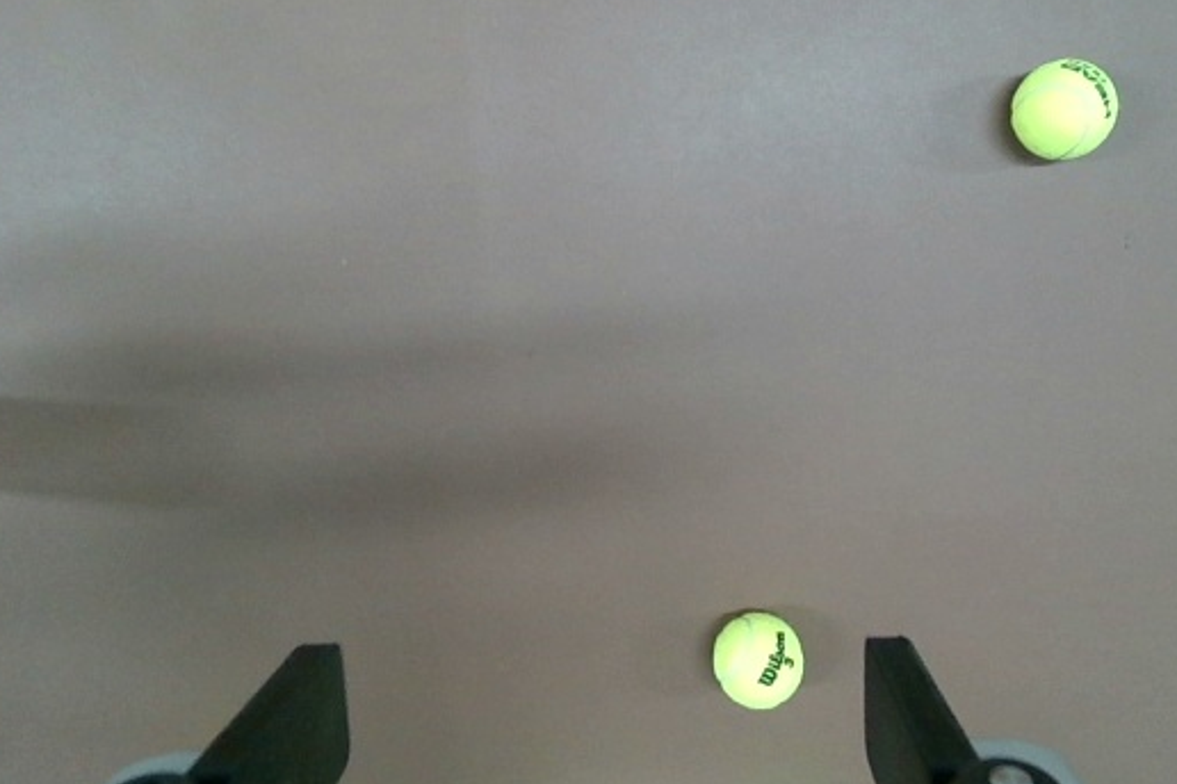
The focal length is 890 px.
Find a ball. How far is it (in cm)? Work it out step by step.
Pixel: (1066, 105)
Endpoints: (1064, 60), (1064, 158)
Apparent size = 158 - 60 = 98 px
True size ~ 6.3 cm
Depth = focal length * true size / apparent size = 890 * 6.3 / 98 = 57.2 cm
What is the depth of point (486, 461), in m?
0.679
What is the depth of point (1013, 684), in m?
0.702
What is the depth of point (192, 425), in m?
0.679
